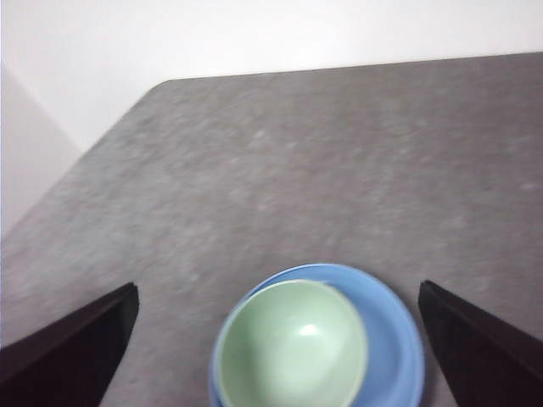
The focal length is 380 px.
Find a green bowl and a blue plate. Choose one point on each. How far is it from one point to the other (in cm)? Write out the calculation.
Green bowl: pixel (293, 346), depth: about 39.0 cm
Blue plate: pixel (394, 339), depth: about 36.1 cm
Offset in the image plane: about 9.5 cm
Depth offset = 39.0 - 36.1 = 2.9 cm
Straight-line distance = sqrt(offset in the image plane^2 + depth offset^2) = sqrt(9.5^2 + 2.9^2) = 9.9 cm
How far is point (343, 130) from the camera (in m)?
0.612
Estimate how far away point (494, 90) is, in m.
0.557
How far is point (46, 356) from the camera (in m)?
0.081
